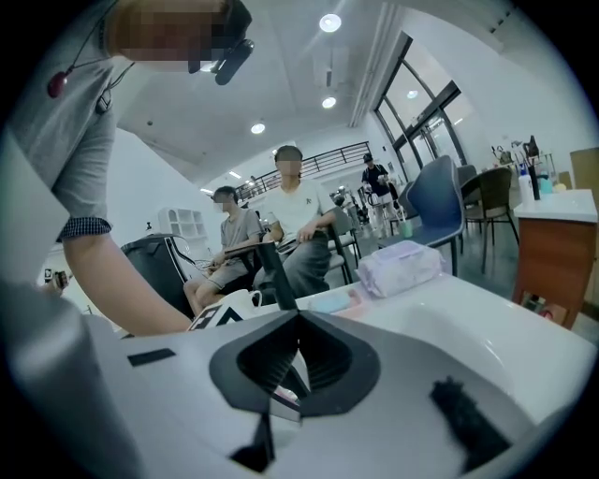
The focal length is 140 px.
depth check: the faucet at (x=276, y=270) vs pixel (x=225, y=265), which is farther pixel (x=225, y=265)
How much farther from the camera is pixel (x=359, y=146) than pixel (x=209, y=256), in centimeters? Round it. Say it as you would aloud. two hundred forty-seven centimetres
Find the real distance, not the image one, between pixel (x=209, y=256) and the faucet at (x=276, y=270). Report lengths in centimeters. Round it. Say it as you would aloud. three hundred twenty-nine centimetres
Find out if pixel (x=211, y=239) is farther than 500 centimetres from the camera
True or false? false
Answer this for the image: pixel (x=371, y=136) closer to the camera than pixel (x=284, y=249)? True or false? false
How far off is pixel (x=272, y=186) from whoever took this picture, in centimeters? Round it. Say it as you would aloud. five hundred ninety-three centimetres
